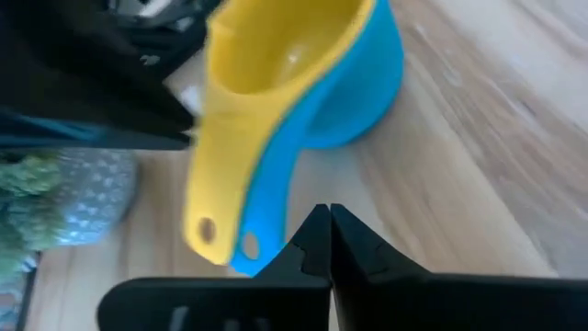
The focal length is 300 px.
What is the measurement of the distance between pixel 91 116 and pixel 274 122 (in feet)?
0.194

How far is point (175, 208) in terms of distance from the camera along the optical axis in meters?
0.208

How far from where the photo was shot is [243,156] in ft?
0.349

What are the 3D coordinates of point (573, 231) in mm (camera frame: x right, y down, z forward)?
(89, 20, 94)

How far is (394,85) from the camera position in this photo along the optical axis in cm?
13.8

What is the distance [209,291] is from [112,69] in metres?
0.105

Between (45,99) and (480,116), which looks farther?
(480,116)

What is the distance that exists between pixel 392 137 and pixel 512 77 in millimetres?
52

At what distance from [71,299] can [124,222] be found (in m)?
0.077

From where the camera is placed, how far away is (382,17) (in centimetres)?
11.0

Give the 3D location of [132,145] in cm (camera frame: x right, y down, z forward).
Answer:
(-6.6, -0.9, 11.8)

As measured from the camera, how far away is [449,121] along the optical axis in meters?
0.128

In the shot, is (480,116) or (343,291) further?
(480,116)

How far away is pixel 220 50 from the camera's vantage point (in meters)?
0.137

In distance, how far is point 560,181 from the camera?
100 mm

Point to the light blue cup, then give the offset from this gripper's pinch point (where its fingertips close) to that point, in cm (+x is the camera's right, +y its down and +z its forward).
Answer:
(354, 92), offset (1.3, -4.9, 1.3)

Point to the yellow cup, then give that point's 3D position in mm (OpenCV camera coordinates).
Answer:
[266, 83], at (-15, -43, 151)

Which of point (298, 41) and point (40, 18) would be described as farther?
point (298, 41)

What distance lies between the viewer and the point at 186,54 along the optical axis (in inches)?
10.88
